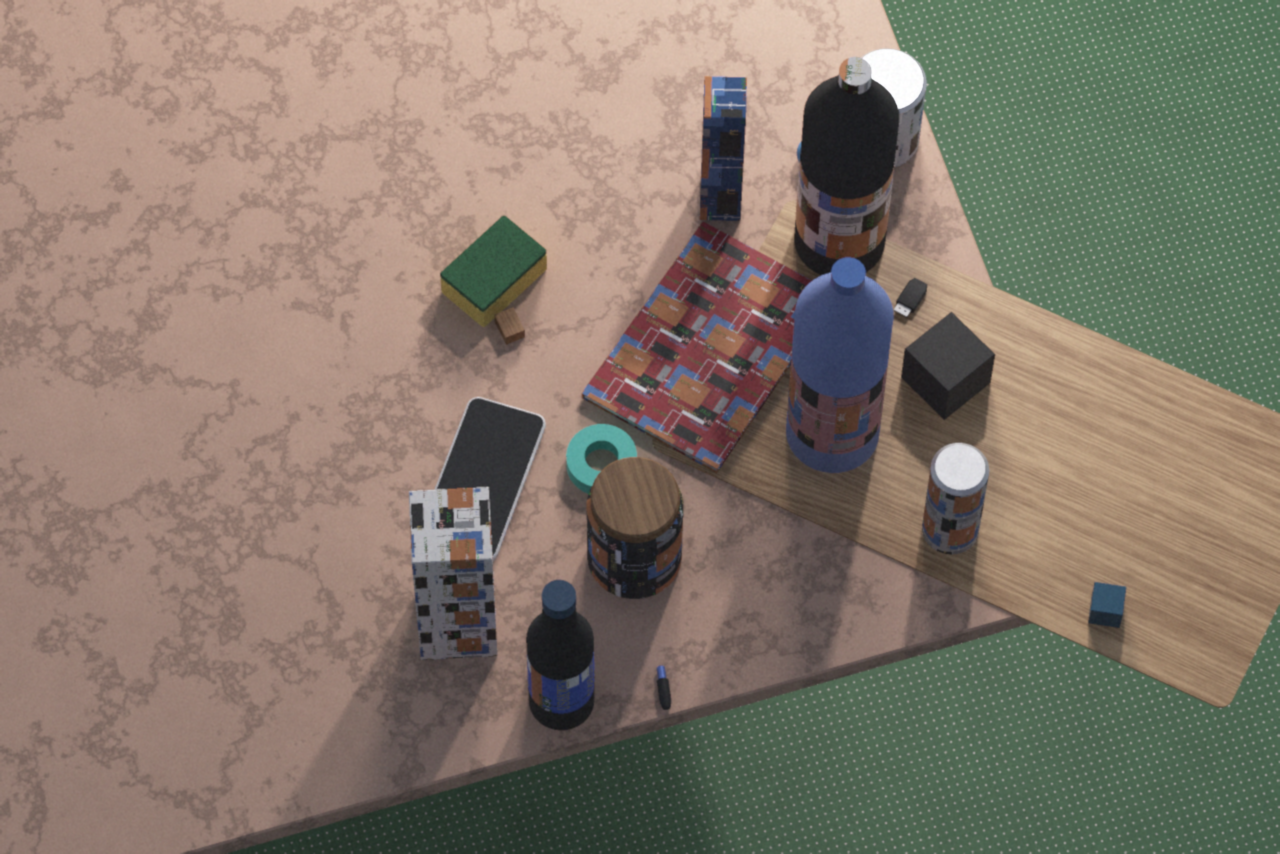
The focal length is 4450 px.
> What's the distance to the point at 806,734 from the camera position? Answer in centimetres.
About 502 cm from the camera.
> What's the distance to the plug near 663,688 from the camera position? Answer in centimetres.
About 405 cm from the camera.
> What's the distance to the sponge near 493,270 from the camera position? Answer in centimetres.
About 422 cm from the camera.
